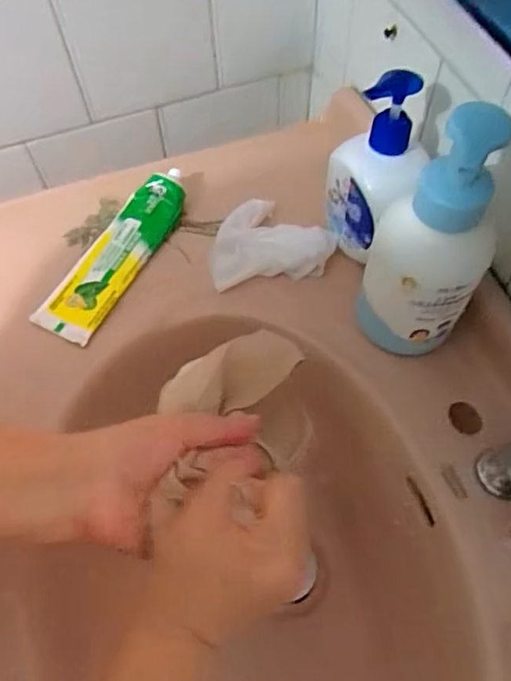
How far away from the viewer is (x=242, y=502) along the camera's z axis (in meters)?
0.32

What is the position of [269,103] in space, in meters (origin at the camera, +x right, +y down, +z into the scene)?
(0.017, -0.286, 0.676)

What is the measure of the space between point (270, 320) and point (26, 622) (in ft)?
0.94

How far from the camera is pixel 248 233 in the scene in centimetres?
50.6

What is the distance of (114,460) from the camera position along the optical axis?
0.32 metres

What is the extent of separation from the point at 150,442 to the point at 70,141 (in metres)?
0.44

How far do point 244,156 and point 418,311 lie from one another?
27.9cm

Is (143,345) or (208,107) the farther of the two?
(208,107)

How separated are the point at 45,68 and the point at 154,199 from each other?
18.6 cm

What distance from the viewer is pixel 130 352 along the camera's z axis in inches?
18.45

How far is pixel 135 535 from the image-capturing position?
1.071 feet

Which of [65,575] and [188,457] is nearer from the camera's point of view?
[188,457]

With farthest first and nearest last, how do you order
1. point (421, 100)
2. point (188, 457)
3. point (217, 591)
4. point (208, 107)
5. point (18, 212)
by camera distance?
point (208, 107)
point (18, 212)
point (421, 100)
point (188, 457)
point (217, 591)

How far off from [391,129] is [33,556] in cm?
40.1

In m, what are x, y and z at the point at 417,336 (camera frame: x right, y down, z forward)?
(0.126, -0.003, 0.435)

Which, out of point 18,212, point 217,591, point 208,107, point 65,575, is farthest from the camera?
point 208,107

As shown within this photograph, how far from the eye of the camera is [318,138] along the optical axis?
57.8 centimetres

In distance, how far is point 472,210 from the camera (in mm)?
349

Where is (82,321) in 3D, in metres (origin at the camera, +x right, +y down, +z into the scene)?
(-0.147, -0.016, 0.474)

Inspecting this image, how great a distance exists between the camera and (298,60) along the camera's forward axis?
0.65 meters

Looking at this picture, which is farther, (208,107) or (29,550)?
(208,107)

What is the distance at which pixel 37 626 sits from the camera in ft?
1.18

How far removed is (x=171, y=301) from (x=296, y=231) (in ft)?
0.42
